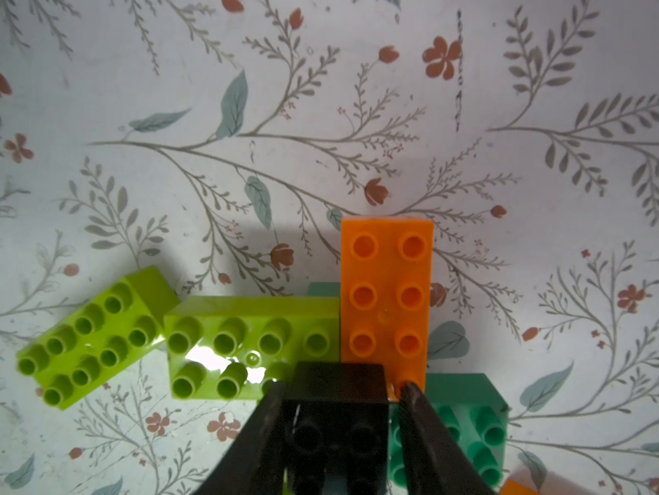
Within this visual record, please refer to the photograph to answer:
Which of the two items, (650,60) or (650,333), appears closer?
(650,60)

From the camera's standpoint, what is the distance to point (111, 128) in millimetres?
132

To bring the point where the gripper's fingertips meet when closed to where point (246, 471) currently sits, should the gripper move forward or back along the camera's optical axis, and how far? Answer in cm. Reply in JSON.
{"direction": "back", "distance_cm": 3.3}

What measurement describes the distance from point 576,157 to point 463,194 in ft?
0.175

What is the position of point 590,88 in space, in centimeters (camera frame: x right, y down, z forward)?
(11.7, -6.6, 11.6)

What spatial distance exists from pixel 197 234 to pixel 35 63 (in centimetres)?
9.8

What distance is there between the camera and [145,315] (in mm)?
127

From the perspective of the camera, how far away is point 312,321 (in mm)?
101

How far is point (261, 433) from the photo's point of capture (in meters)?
0.072

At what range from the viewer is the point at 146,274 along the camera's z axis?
13.4 centimetres

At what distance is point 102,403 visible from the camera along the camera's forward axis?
158 millimetres

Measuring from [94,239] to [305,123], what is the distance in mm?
116

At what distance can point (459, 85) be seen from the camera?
12.0 cm

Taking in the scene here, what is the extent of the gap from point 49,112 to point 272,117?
10.2cm

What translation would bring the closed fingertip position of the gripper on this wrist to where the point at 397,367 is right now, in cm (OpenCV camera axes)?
(1.9, -0.8, 0.5)

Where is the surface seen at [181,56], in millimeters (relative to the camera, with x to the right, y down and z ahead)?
(-65, -79, 125)

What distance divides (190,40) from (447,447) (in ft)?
0.551

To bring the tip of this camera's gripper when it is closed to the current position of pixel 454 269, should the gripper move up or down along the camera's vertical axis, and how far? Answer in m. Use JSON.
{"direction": "up", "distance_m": 0.039}

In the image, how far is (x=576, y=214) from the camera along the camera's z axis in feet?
0.409

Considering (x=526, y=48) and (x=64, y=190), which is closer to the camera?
(x=526, y=48)

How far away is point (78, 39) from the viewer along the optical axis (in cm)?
12.6

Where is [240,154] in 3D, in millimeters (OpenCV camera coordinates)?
(-41, -40, 130)

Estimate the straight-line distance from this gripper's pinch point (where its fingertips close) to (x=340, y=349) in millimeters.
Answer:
16

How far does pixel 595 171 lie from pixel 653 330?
83 mm

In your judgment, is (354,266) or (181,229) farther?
(181,229)
